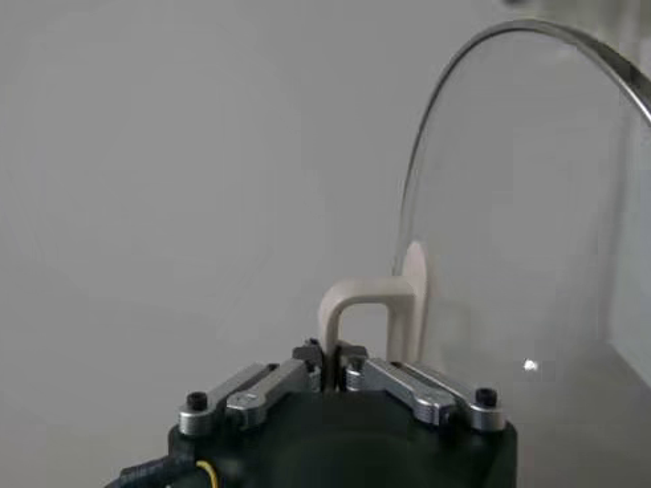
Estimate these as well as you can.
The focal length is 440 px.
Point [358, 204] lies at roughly 0.629 m from the camera.
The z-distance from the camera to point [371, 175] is 0.613 m.
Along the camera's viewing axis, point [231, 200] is 0.648 m out.
